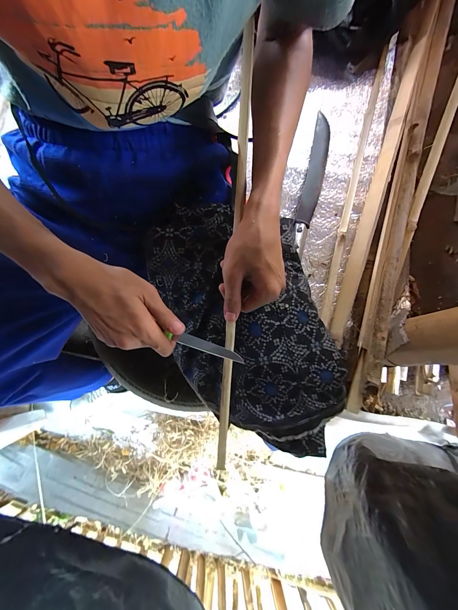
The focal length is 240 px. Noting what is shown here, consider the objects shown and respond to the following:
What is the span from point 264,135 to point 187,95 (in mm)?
88

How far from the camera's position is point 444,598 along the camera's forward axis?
0.302 metres

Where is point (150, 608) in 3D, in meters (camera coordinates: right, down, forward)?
(-0.123, 0.479, 0.379)

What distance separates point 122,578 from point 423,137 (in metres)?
1.004

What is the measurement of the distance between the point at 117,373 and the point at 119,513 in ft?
1.906

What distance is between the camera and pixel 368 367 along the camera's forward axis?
40.5cm

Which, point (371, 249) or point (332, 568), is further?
point (332, 568)

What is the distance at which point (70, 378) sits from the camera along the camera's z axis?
57.8 centimetres

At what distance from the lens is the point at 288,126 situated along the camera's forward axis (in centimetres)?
27.0

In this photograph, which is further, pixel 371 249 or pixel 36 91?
pixel 371 249

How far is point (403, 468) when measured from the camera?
1.652 feet

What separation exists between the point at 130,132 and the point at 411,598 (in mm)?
693

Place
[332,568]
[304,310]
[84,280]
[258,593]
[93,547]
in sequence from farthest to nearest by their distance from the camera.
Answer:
[258,593]
[332,568]
[93,547]
[304,310]
[84,280]

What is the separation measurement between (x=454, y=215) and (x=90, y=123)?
2.212 feet

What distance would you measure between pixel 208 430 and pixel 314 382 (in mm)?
659

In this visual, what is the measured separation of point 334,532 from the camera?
53.9 cm

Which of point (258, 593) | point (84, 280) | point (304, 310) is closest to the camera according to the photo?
point (84, 280)

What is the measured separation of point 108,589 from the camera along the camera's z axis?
38.1 centimetres

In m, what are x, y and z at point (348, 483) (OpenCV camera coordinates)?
(0.277, 0.415, 0.557)

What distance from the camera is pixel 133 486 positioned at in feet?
2.856

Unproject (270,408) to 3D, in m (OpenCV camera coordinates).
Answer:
(0.057, 0.143, 0.330)

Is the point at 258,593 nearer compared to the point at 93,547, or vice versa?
the point at 93,547

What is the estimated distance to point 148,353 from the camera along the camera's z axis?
24.62 inches
